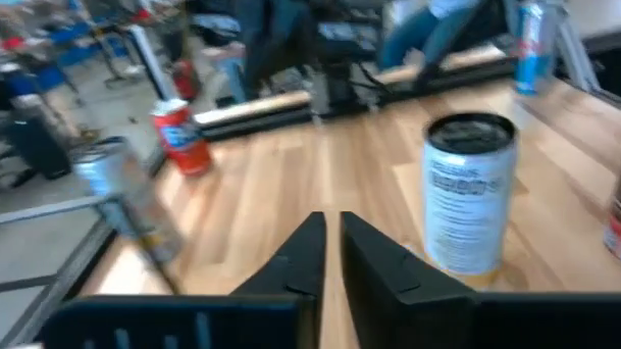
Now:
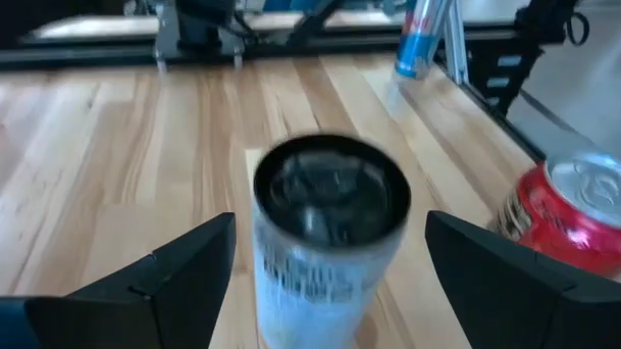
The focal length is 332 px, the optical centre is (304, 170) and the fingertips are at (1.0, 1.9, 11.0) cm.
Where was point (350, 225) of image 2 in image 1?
[482, 147]
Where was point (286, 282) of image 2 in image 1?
[445, 184]
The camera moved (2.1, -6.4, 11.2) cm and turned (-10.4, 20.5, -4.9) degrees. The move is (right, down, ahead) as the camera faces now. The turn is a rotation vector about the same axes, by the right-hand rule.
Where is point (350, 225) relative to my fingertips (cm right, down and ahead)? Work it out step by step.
Same point in image 1: (482, 147)
Lens distortion: small
Corrected for the turn = (482, 147) rotated by (10.4, -20.5, 4.9) degrees = (355, 100)
Parallax in y = 100 - 225 = -125 px
Pixels from centre = 100 - 170 = -70 px
Depth = (focal length · move down - pixels from centre · move ahead) / parallax = (332 · (-6.4) - (-70) · 11.2) / (-125) = (-2124.8 - (-784)) / (-125) = -1340.8 / (-125) = 10.7 cm
Right of the camera = (x - centre x) · depth / focal length = (350 - 304) · 10.7 / 332 = 1.5 cm
Down from the camera = (y - centre y) · depth / focal length = (225 - 170) · 10.7 / 332 = 1.8 cm
From the fingertips = (right, down, depth) - fingertips = (1.5, 1.8, 10.7) - (1.0, 1.9, 11.0) = (0.5, -0.1, -0.3) cm
Would the fingertips close on that exact spot? yes
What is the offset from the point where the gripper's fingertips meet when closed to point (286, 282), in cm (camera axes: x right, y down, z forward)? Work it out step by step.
Same point in image 1: (445, 184)
Lens distortion: small
Corrected for the turn = (445, 184) rotated by (10.4, -20.5, 4.9) degrees = (320, 130)
Parallax in y = 130 - 282 = -152 px
Pixels from centre = 130 - 170 = -40 px
Depth = (focal length · move down - pixels from centre · move ahead) / parallax = (332 · (-6.4) - (-40) · 11.2) / (-152) = (-2124.8 - (-448)) / (-152) = -1676.8 / (-152) = 11.0 cm
Right of the camera = (x - centre x) · depth / focal length = (286 - 304) · 11.0 / 332 = -0.6 cm
Down from the camera = (y - centre y) · depth / focal length = (282 - 170) · 11.0 / 332 = 3.7 cm
From the fingertips = (right, down, depth) - fingertips = (-0.6, 3.7, 11.0) - (1.0, 1.9, 11.0) = (-1.6, 1.8, 0.0) cm
Would the fingertips close on that exact spot? maybe
